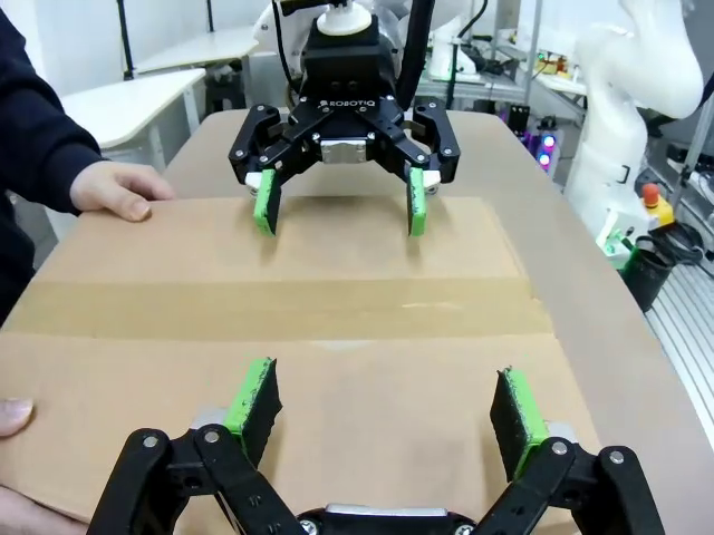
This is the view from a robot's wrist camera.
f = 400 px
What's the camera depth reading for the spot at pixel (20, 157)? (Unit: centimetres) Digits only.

29.7

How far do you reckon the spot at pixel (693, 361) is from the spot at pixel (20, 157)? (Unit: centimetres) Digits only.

92.1

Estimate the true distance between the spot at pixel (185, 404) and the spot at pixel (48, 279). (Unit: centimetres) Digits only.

16.6

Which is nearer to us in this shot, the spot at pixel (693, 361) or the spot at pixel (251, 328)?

spot at pixel (251, 328)

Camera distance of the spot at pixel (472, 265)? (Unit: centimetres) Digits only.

24.4

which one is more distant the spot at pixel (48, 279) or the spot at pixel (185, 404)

spot at pixel (48, 279)

